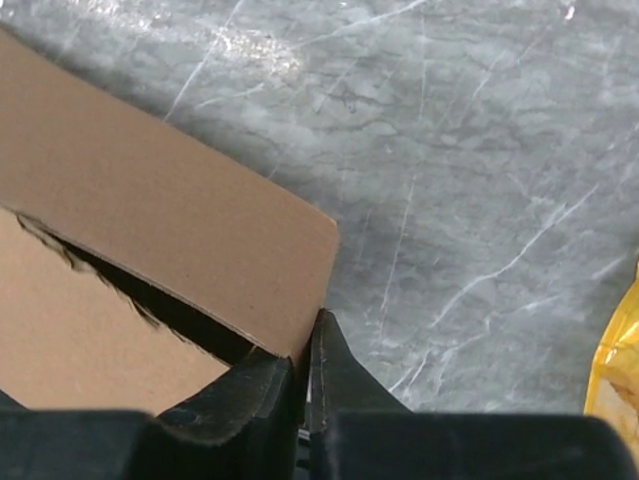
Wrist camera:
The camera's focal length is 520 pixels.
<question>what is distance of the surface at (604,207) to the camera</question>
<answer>311 millimeters</answer>
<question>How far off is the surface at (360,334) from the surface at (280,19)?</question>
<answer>204 millimeters</answer>
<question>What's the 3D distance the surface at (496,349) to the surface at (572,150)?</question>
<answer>132 millimeters</answer>
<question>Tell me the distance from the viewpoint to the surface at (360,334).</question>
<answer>341 millimeters</answer>
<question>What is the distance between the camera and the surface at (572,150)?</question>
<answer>308 millimeters</answer>
